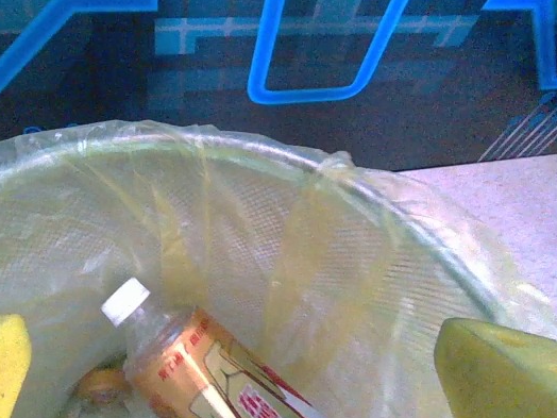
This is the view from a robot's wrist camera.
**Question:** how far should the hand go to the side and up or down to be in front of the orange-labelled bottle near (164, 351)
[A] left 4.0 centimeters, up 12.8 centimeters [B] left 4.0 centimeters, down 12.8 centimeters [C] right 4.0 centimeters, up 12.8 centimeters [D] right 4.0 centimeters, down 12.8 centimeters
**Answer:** [B]

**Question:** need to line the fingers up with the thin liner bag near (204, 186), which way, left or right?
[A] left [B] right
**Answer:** [A]

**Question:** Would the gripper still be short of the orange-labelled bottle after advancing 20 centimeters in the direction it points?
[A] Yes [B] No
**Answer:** [B]

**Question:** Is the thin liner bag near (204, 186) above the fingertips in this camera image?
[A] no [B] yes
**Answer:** [B]

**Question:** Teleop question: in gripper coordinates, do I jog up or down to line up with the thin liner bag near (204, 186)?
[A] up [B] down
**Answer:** [B]

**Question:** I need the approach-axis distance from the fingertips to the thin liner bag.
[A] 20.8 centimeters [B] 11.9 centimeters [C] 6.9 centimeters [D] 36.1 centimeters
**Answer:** [B]

